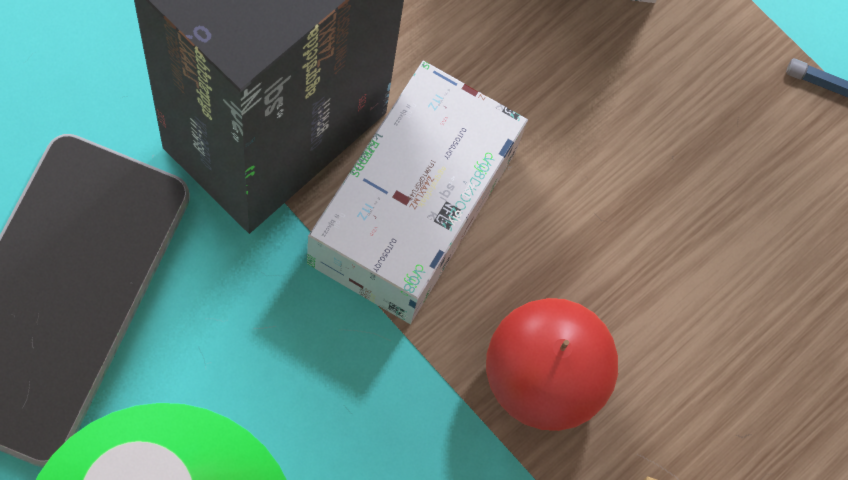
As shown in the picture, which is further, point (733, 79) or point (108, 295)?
point (733, 79)

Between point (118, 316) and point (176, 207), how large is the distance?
0.062 m

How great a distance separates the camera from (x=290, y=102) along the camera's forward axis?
2.139 ft

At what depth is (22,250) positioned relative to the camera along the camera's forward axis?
0.734 metres

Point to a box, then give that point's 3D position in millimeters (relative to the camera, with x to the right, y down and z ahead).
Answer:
[415,191], at (-4, -23, 723)

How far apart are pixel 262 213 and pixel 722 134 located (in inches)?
9.73

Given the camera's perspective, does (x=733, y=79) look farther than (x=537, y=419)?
Yes

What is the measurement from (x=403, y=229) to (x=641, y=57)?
0.181m

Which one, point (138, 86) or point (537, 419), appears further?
point (138, 86)

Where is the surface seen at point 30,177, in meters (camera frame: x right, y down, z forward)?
(-0.197, -0.031, 0.755)

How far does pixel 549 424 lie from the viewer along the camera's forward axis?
2.297 feet

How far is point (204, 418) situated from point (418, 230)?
0.255m

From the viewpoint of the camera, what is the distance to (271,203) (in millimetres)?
744

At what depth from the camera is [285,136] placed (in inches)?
26.84

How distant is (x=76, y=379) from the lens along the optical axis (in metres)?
0.715

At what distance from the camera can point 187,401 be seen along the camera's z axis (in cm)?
72.5

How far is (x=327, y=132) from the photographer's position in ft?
2.386

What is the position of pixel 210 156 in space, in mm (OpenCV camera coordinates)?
(-100, -39, 703)
